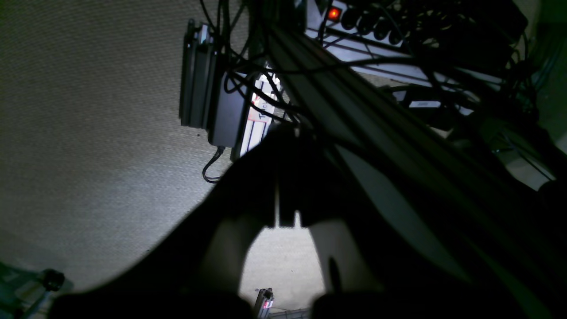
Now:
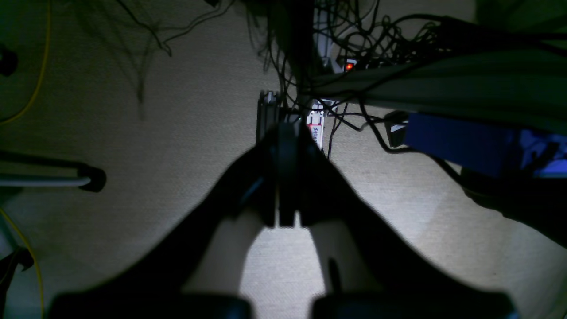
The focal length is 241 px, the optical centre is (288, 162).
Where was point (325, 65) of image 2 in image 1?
[297, 5]
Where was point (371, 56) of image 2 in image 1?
[369, 2]
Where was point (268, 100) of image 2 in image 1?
[201, 39]
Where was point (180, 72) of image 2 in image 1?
out of view
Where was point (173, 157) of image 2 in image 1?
[42, 99]
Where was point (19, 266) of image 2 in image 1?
out of view
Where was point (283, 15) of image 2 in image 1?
out of view
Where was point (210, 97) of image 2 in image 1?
[96, 11]
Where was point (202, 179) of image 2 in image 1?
[97, 135]
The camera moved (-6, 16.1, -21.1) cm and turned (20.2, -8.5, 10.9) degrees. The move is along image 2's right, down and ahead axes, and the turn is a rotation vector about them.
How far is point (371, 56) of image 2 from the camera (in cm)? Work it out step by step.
Match in image 1: (369, 2)
Lens distortion: small
Corrected for the turn = (369, 2) rotated by (-20.2, 8.5, -10.9) degrees = (373, 86)
Shift in y = 86 - 56 = 30 px
Pixels from centre = 86 - 162 = -76 px
Depth = (focal length * move down - pixels from centre * move ahead) / shift = (241 * 16.1 - (-76) * (-21.1)) / 30 = (3880.1 - 1603.6) / 30 = 2276.5 / 30 = 75.9 cm
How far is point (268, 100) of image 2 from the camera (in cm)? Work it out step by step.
Match in image 1: (201, 39)
Lens distortion: small
Corrected for the turn = (201, 39) rotated by (-20.2, 8.5, -10.9) degrees = (235, 148)
Shift in y = 148 - 100 = 48 px
Pixels from centre = 148 - 162 = -14 px
Depth = (focal length * move down - pixels from centre * move ahead) / shift = (241 * 16.1 - (-14) * (-21.1)) / 48 = (3880.1 - 295.4) / 48 = 3584.7 / 48 = 74.7 cm
